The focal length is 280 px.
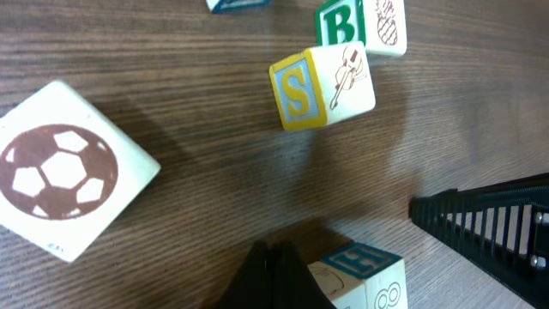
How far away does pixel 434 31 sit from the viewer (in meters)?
0.20

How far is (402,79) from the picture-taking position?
183 mm

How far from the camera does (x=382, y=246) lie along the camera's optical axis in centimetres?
17.1

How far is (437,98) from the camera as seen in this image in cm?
20.7

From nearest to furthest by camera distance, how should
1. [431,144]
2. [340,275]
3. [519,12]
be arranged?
1. [340,275]
2. [431,144]
3. [519,12]

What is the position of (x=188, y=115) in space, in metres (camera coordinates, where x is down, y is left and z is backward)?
(-0.015, 0.033, -0.106)

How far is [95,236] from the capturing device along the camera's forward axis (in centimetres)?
6.4

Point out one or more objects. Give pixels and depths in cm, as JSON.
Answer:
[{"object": "blue-H cube", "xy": [362, 274], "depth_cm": 12.2}, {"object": "football cube", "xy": [59, 172], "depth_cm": 6.1}, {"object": "green-B cube", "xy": [338, 24], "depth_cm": 12.9}]

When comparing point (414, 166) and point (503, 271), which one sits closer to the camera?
point (503, 271)

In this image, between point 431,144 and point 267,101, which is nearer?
point 267,101

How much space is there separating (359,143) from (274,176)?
0.06 metres

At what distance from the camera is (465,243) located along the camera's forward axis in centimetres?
15.8

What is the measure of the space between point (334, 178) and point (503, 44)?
0.880ft

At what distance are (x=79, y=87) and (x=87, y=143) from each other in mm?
36

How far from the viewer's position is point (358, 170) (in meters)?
0.16

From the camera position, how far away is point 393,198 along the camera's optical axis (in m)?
0.18

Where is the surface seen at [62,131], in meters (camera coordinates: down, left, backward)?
(-0.005, 0.047, -0.061)

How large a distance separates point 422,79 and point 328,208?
0.12m
